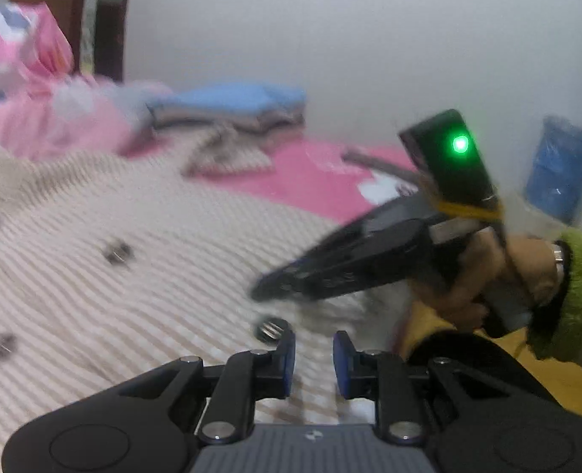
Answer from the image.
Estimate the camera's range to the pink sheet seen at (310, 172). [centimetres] 50.8 centimetres
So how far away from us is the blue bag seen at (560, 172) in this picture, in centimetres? 85.9 centimetres
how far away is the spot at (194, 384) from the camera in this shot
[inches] 3.3 inches
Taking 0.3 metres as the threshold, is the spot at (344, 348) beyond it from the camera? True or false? false
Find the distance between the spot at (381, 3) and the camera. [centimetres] 107.1 centimetres
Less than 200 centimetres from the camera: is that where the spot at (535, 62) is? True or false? true
